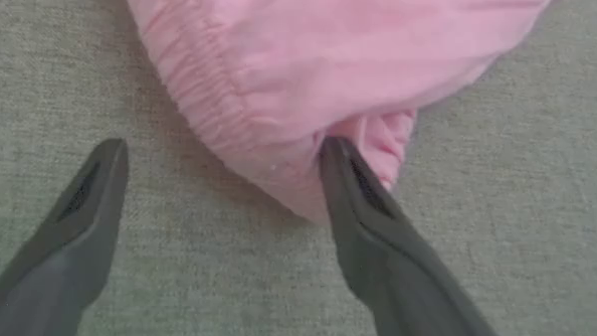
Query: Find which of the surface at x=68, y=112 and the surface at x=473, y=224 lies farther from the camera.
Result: It would be the surface at x=473, y=224.
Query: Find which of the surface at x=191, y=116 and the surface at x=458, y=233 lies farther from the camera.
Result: It would be the surface at x=458, y=233.
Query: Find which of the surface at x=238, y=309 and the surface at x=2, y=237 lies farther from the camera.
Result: It would be the surface at x=238, y=309.
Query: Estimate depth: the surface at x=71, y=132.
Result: Roughly 4.8 inches.
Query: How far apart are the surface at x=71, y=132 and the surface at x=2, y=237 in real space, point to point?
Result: Around 1.3 inches.
